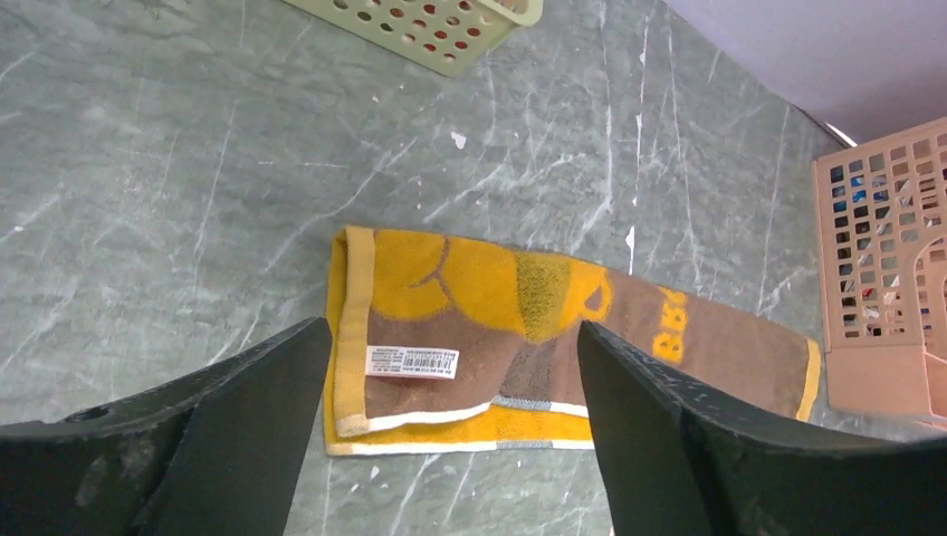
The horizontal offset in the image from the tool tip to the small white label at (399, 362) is 3.4 centimetres to the left.
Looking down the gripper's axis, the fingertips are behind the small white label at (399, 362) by 4.6 centimetres.
